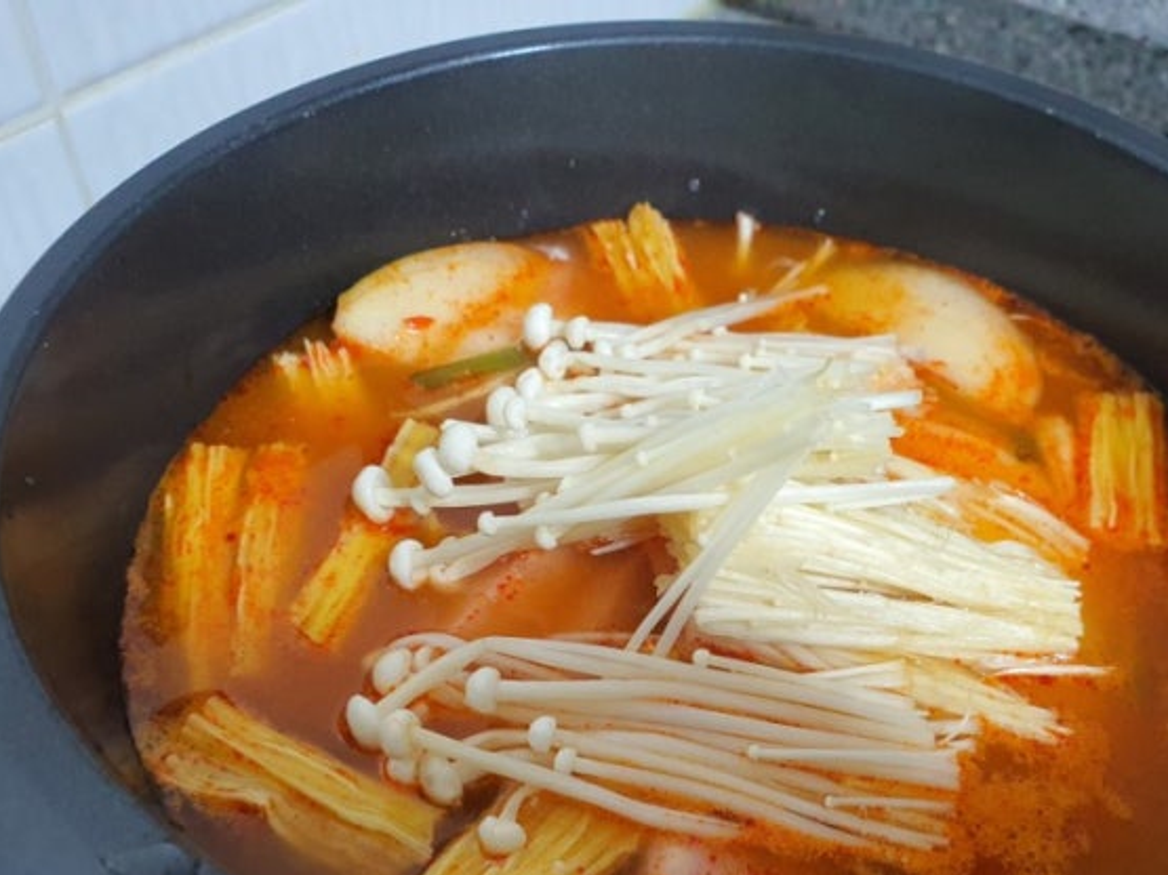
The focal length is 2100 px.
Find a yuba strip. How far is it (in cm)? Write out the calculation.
Position in the image: (289, 787)
Opposite edges: (150, 726), (432, 848)
Apparent size = sqrt((432 - 150)^2 + (848 - 726)^2) = 307 px
Real size: about 5.3 cm
Depth = focal length * real size / apparent size = 2100 * 5.3 / 307 = 36.3 cm
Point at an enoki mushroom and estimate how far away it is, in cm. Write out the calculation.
Position in the image: (668, 739)
Opposite edges: (352, 701), (954, 772)
Apparent size = sqrt((954 - 352)^2 + (772 - 701)^2) = 606 px
Real size: about 10.9 cm
Depth = focal length * real size / apparent size = 2100 * 10.9 / 606 = 37.8 cm
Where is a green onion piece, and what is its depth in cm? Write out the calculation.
Position in the image: (472, 367)
Opposite edges: (413, 381), (527, 352)
Apparent size = sqrt((527 - 413)^2 + (381 - 352)^2) = 118 px
Real size: about 2.5 cm
Depth = focal length * real size / apparent size = 2100 * 2.5 / 118 = 44.5 cm
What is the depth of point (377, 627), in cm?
39.5
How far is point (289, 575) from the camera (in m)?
0.403
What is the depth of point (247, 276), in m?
0.419
